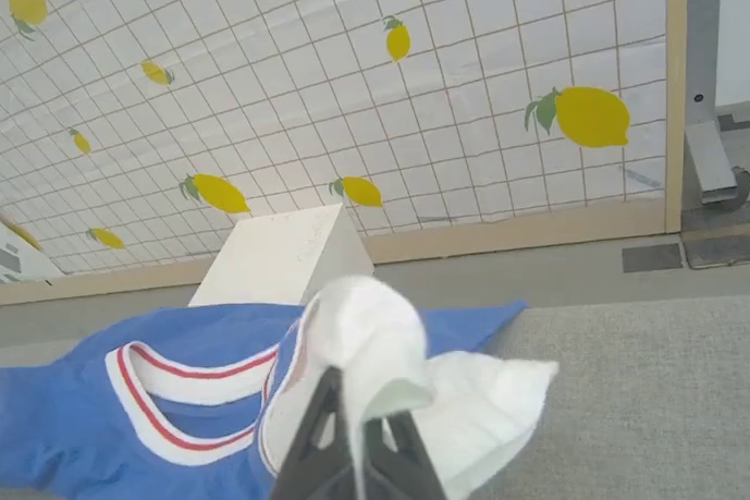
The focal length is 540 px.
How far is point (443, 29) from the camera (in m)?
0.625
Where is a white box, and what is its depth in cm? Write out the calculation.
Location: (284, 256)
Opposite edges: (208, 269), (365, 247)
Span in pixels = √((365 - 208)² + (269 - 247)²) = 159 px
Actual span ≈ 26.7 cm
Depth = focal length · actual span / span in pixels = 540 · 26.7 / 159 = 90.7 cm
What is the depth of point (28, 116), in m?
0.908
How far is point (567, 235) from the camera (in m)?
0.789
